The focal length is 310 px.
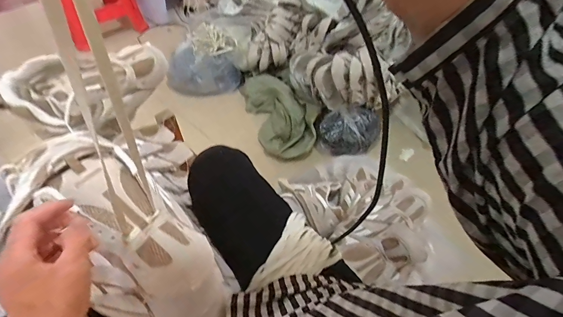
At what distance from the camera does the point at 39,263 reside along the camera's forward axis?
25.4 cm

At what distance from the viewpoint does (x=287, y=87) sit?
51.27 inches

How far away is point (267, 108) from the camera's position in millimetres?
1367

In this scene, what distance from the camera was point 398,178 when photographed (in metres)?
0.864

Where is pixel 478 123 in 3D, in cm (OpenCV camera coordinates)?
(12.5, -2.2, 19.4)

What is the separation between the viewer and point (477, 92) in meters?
0.192

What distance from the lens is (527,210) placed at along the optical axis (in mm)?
173

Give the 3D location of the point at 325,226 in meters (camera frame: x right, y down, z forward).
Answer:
(0.113, 0.172, 0.777)

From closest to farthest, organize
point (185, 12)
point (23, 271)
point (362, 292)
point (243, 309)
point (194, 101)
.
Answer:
point (23, 271), point (362, 292), point (243, 309), point (194, 101), point (185, 12)

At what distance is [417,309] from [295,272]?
22.7 centimetres

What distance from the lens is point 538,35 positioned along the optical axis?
17.0 cm

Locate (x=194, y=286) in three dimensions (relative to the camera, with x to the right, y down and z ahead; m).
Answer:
(-0.101, 0.149, 0.355)

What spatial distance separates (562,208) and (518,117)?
0.172 feet

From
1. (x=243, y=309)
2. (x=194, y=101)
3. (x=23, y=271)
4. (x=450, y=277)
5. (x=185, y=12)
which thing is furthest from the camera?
(x=185, y=12)

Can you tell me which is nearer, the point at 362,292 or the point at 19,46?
the point at 362,292

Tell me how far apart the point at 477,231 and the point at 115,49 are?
6.360 feet

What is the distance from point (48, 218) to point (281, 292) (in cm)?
29.7

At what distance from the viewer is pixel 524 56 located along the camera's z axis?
0.570 feet

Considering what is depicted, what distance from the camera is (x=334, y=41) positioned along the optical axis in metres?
1.271

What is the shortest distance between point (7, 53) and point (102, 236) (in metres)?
1.732

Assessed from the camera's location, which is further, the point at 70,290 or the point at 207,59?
the point at 207,59

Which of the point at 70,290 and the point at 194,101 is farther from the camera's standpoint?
the point at 194,101

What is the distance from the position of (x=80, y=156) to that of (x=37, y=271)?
0.173 m
